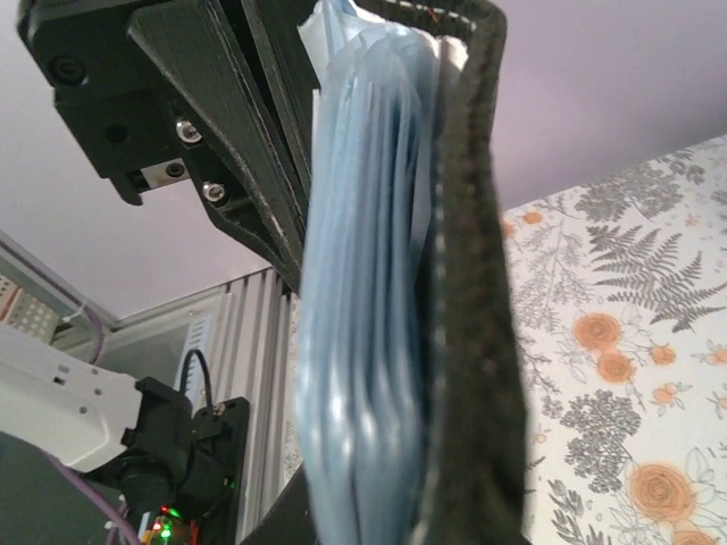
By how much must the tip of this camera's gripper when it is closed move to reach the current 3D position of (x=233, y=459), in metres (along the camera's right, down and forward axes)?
(-0.139, 0.157, 0.407)

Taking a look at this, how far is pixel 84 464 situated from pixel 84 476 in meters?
0.02

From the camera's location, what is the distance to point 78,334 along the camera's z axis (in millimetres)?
750

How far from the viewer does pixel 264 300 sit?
668 millimetres

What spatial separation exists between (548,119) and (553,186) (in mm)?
99

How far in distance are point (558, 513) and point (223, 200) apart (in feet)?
1.16

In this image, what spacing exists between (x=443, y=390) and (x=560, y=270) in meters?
0.49

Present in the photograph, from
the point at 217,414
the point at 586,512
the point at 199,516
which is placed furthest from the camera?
the point at 217,414

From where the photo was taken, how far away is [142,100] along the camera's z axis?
5.35 inches

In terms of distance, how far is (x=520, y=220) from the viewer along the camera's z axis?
1.888ft

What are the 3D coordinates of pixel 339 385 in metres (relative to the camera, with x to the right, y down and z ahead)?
(-0.003, 0.013, 0.058)

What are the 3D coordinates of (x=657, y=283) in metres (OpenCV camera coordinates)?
(0.279, 0.010, 0.450)

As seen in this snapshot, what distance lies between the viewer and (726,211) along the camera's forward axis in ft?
1.54

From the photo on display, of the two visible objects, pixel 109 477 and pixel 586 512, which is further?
pixel 109 477

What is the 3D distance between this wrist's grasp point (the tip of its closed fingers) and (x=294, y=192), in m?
0.06

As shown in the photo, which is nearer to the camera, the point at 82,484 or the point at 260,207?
the point at 260,207

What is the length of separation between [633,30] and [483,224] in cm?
55.9

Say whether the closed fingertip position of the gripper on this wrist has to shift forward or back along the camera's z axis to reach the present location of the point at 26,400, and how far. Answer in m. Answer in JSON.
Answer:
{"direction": "forward", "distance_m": 0.236}

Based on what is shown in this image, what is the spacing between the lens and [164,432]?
403 millimetres

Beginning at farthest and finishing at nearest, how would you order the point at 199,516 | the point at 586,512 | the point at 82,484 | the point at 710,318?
the point at 199,516
the point at 710,318
the point at 82,484
the point at 586,512

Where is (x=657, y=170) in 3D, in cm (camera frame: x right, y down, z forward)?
(33.4, -11.6, 54.0)

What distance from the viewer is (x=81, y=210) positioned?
62.6 cm

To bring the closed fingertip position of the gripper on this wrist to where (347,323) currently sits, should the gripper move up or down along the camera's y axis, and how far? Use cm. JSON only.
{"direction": "up", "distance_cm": 2.9}

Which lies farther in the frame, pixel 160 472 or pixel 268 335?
pixel 268 335

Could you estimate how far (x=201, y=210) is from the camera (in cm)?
63.5

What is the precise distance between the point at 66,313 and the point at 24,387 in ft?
1.45

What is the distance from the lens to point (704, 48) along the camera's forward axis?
0.51 metres
